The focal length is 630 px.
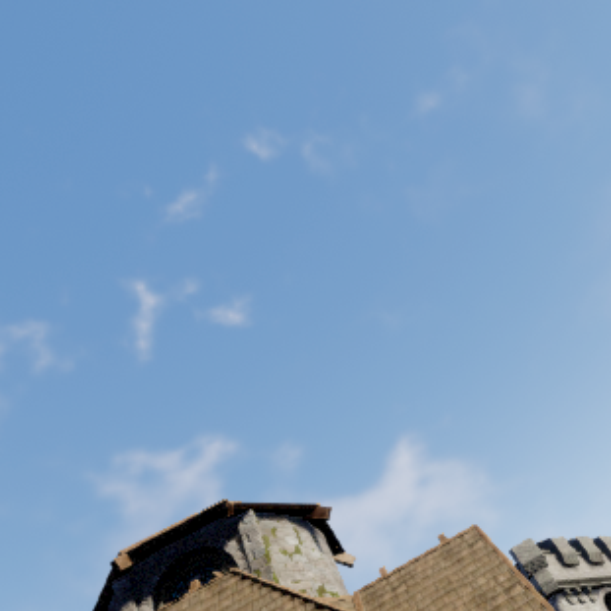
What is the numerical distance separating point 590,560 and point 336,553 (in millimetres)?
26655

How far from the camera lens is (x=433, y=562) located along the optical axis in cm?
1241

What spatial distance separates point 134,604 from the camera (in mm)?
13525

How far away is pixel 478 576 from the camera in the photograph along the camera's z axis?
444 inches

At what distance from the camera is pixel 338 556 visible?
16.5 m

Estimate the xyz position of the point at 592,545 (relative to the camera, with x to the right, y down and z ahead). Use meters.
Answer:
(18.14, 16.24, 36.23)

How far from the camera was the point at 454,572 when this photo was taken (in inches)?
463

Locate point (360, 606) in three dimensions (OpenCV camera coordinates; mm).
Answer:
(1169, 6524, 12200)

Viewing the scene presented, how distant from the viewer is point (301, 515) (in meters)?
15.1

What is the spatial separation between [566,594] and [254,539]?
27.0m

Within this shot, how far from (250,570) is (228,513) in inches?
51.1

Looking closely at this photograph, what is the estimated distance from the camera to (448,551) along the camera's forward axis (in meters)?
12.6

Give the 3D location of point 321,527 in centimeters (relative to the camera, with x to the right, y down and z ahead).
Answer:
(48, 618, 1562)

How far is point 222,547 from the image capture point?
13892mm

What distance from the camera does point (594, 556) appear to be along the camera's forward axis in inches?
1394

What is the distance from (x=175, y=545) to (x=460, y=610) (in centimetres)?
689
